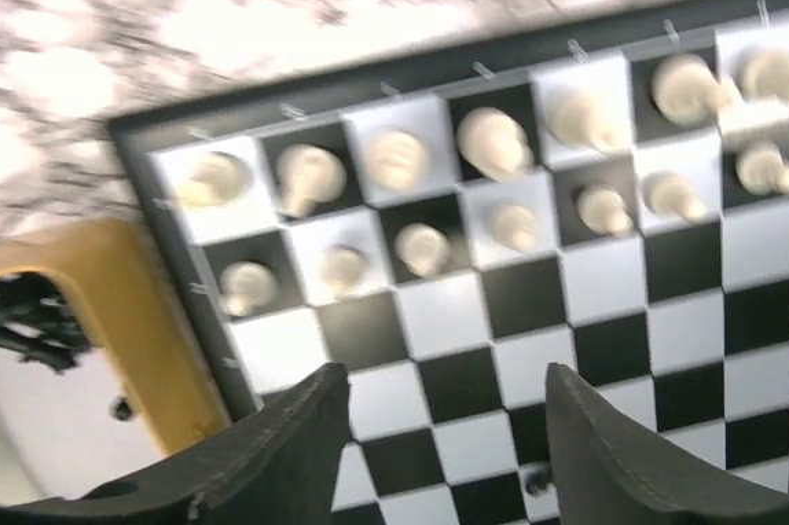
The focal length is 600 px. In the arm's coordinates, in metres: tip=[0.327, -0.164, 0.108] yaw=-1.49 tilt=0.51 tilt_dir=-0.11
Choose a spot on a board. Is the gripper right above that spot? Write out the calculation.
Board: pixel (714, 311)
Spot straight below the gripper: (430, 276)
Error right in the picture ≈ 0.114 m
Error up in the picture ≈ -0.019 m
Picture right, in the arm's axes = (cos(yaw), sin(yaw)) = (cos(-1.49), sin(-1.49)) = (0.081, -0.997)
Picture up, in the arm's axes = (-sin(yaw), cos(yaw)) = (0.997, 0.081)
Move = error right × picture right + error up × picture up = 0.114 × (0.081, -0.997) + (-0.019) × (0.997, 0.081) = (-0.010, -0.115) m
New position = tip + move = (0.327, -0.164) + (-0.010, -0.115) = (0.317, -0.279) m
Length of the move = √((-0.010)² + (-0.115)²) = 0.115 m
Lined up (within 0.02 m)? 0.115 ≥ 0.02, so no
